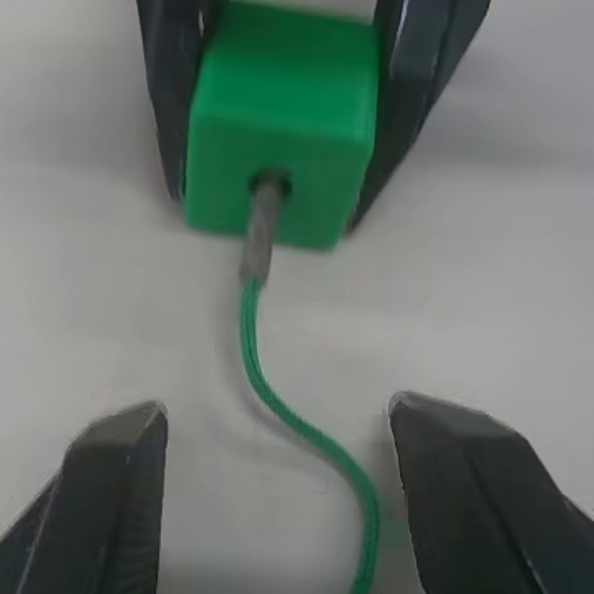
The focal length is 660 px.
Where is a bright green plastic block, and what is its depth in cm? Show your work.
Pixel: (286, 87)
Edge pixels: (191, 109), (373, 141)
Size in the image = sqrt((373 - 191)**2 + (141 - 109)**2) = 185 px
True size ~ 2.8 cm
Depth = focal length * true size / size in the image = 660 * 2.8 / 185 = 10.0 cm
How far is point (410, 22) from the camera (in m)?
0.100
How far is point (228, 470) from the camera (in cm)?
10.1
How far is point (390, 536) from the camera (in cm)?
9.8
